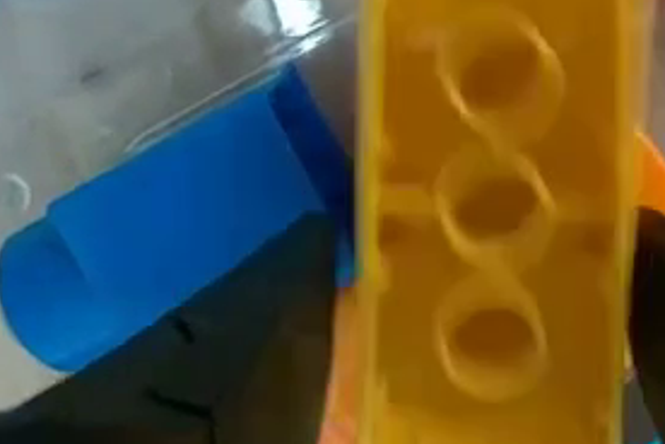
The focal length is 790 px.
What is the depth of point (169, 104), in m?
0.146
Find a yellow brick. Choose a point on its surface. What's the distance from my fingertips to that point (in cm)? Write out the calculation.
Where the fingertips would meet: at (494, 253), depth ≈ 10.9 cm
Yellow brick: at (492, 232), depth ≈ 9.2 cm
Forward = object depth − fingertip depth = 9.2 − 10.9 = -1.7 cm
Right of the fingertips ≈ -0.2 cm
Down from the fingertips ≈ -0.5 cm
Straight-line distance = √(forward² + right² + down²) = √((-1.7)² + (-0.2)² + (-0.5)²) = 1.8 cm
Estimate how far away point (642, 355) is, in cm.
9.5
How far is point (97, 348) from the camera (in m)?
0.124
